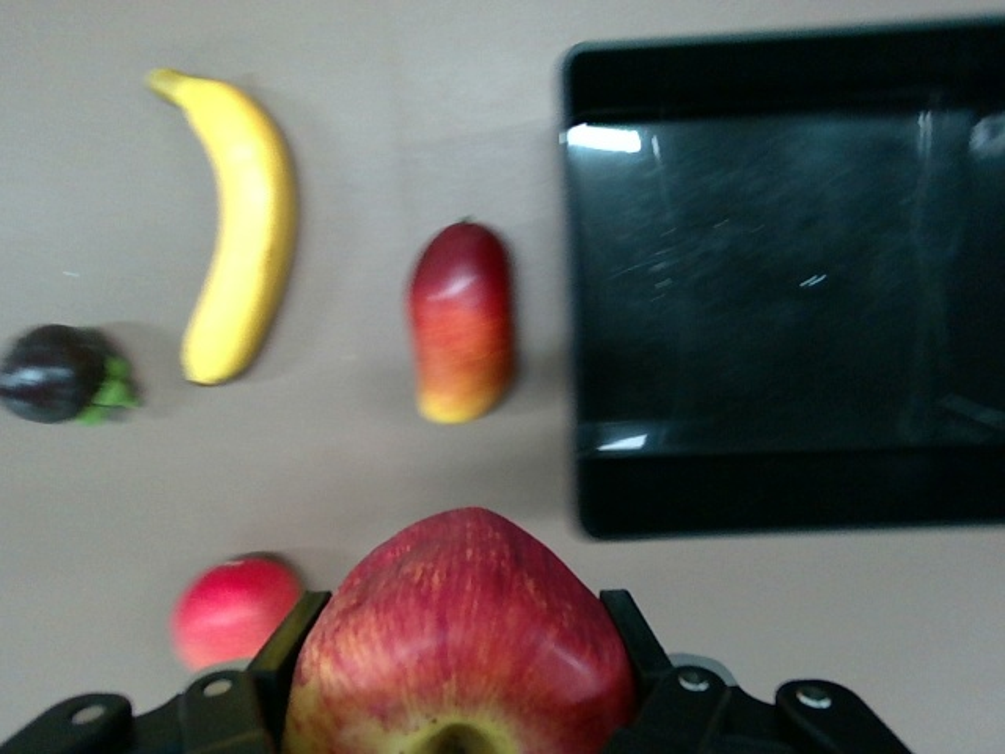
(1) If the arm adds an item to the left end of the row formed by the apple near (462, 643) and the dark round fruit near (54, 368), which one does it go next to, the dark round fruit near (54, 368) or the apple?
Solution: the dark round fruit
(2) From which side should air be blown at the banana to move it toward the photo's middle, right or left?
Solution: left
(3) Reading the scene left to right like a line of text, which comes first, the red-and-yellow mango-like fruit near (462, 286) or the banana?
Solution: the banana
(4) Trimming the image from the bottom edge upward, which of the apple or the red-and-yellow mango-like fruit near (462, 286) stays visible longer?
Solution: the red-and-yellow mango-like fruit
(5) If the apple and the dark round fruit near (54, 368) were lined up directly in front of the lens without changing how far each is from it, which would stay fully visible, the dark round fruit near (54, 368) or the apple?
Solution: the apple
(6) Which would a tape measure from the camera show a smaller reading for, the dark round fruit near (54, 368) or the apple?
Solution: the apple
